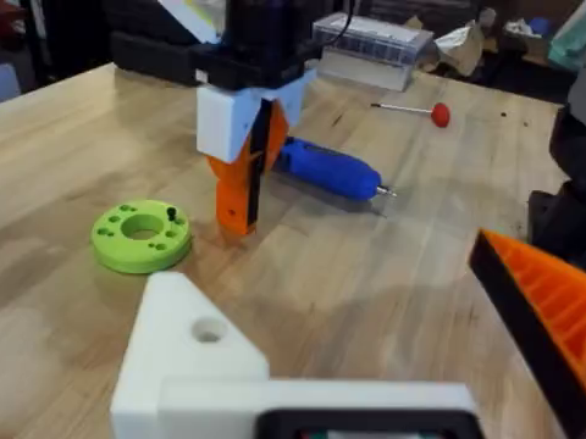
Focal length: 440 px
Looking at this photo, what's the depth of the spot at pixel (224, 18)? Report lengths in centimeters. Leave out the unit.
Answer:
33.9
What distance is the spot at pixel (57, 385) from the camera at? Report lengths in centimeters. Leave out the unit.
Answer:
29.0
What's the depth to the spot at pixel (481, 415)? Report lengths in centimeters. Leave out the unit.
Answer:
31.9
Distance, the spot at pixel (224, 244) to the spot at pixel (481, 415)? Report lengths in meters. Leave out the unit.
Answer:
0.254
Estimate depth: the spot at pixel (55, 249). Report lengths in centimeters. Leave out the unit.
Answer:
39.2
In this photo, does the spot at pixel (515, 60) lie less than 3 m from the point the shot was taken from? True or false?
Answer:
true
